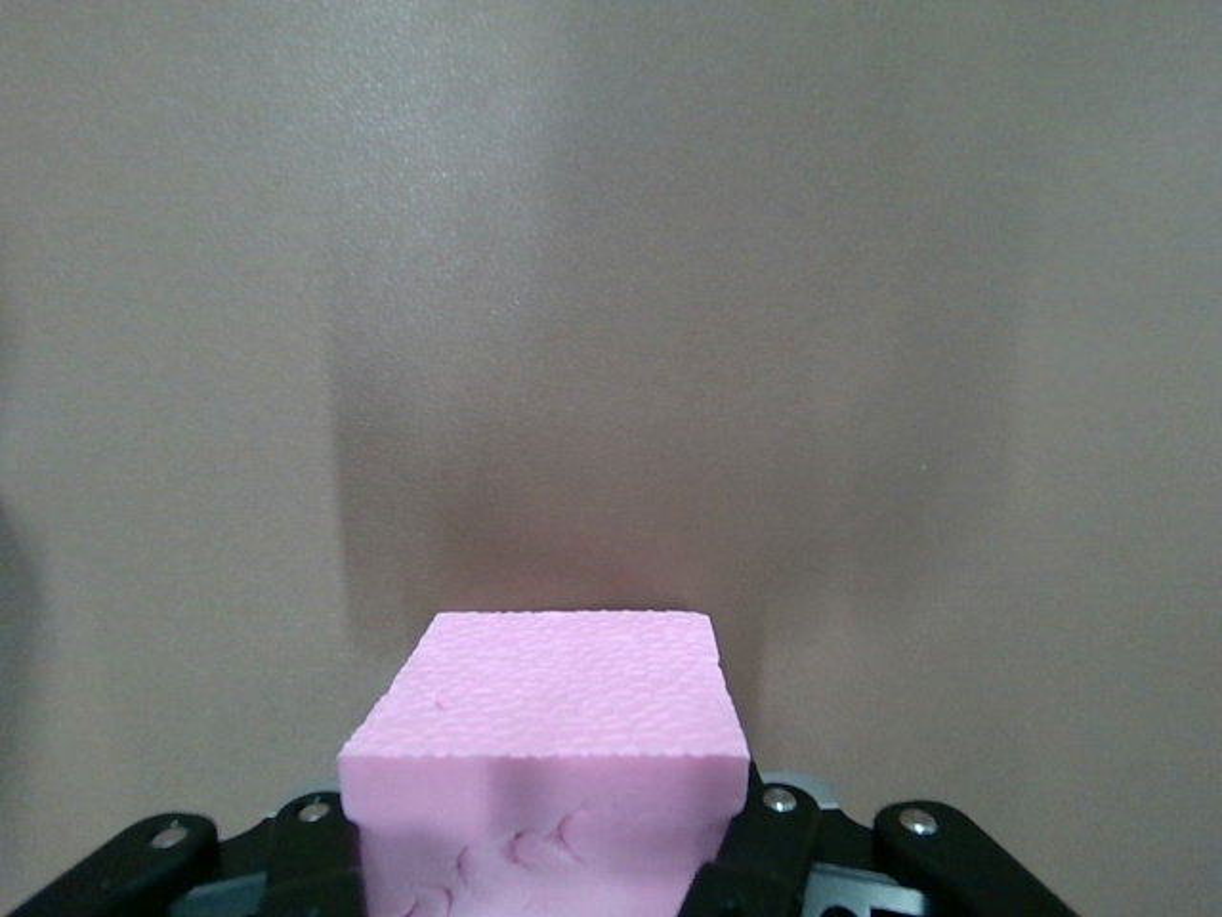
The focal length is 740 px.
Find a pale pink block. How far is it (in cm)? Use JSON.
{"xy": [548, 763], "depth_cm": 10.1}
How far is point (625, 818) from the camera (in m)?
0.102
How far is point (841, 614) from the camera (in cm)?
16.6
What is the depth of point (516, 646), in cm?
13.9
